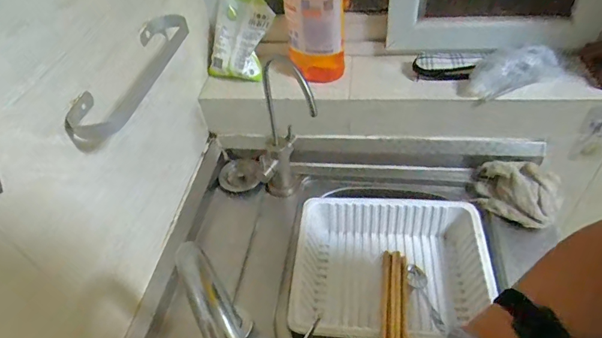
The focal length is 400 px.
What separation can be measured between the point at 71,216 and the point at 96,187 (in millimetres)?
47

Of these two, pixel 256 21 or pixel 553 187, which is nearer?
pixel 553 187

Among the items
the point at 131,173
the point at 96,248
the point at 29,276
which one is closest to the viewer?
the point at 29,276

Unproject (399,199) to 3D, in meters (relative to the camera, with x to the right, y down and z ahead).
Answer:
(0.174, 0.053, 0.715)

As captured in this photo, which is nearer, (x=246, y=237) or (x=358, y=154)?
(x=246, y=237)

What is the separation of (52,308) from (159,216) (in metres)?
0.220

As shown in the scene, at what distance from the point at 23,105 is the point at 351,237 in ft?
1.806

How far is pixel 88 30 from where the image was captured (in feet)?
1.448

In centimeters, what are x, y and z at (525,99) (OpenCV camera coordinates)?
(35.9, -11.1, 64.7)

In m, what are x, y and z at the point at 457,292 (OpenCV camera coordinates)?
(0.253, 0.199, 0.655)

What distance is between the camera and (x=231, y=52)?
2.357 ft

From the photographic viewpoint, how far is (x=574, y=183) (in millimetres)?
744

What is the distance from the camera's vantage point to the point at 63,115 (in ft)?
1.330

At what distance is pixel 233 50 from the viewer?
0.717 m

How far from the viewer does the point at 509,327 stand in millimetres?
371

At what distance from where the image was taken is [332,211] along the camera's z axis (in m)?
0.731

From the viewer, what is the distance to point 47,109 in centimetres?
38.7

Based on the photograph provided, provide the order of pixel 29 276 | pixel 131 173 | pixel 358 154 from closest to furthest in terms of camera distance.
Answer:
pixel 29 276
pixel 131 173
pixel 358 154

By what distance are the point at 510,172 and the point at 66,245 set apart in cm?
64.2

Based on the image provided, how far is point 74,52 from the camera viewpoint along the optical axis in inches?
16.58

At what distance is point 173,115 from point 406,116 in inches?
15.31

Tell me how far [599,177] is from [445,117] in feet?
1.023
